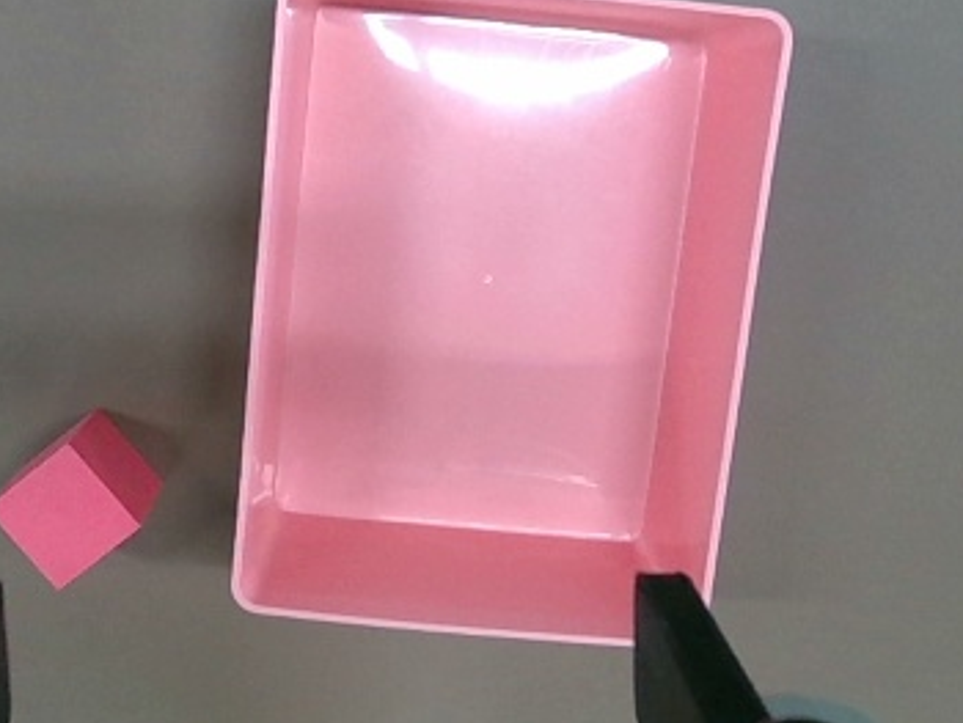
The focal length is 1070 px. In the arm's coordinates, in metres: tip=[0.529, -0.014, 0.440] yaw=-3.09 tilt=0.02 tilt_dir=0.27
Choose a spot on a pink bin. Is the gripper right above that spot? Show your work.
Pink bin: pixel (744, 287)
Spot straight below the gripper: (383, 218)
Gap right in the picture ≈ 0.176 m
Gap up in the picture ≈ -0.024 m
Picture right, in the arm's axes = (cos(yaw), sin(yaw)) = (cos(-3.09), sin(-3.09)) = (-0.999, -0.052)
Picture up, in the arm's axes = (-sin(yaw), cos(yaw)) = (0.052, -0.999)
Move = gap right * picture right + gap up * picture up = 0.176 * (-0.999, -0.052) + (-0.024) * (0.052, -0.999) = (-0.177, 0.015) m
Goal = tip + move = (0.529, -0.014) + (-0.177, 0.015) = (0.352, 0.001) m
Length of the move = sqrt((-0.177)^2 + 0.015^2) = 0.178 m
Lined up (within 0.02 m)? 0.178 >= 0.02, so no
